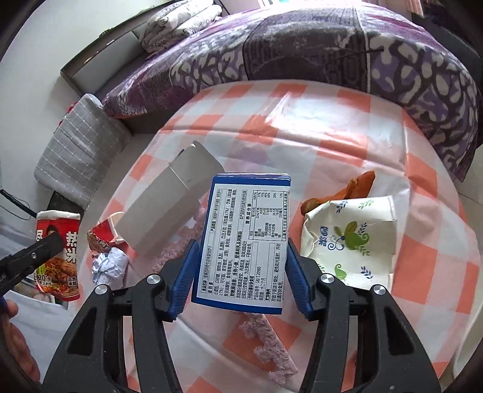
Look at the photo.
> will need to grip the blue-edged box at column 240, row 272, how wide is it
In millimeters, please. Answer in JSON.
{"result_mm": 54}
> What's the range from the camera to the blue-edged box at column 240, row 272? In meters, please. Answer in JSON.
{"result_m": 0.105}
